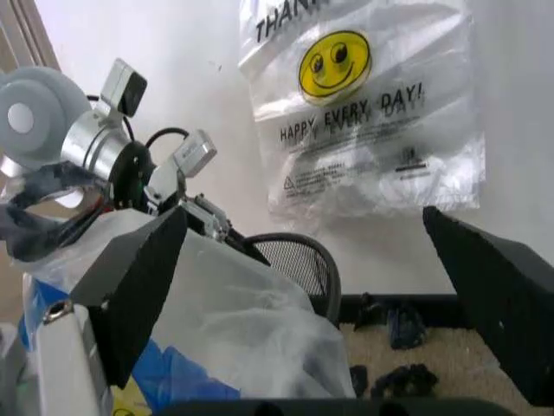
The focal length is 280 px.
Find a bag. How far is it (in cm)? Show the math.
Location: (366, 110)
Edge pixels: (254, 112), (473, 94)
Apparent span = √((473 − 254)² + (112 − 94)²) = 220 px
Physical span ≈ 31.4 cm
Depth = focal length × physical span / apparent span = 280 × 31.4 / 220 = 40.0 cm
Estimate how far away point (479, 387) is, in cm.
39.3
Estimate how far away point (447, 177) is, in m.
0.356
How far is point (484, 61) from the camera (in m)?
0.355
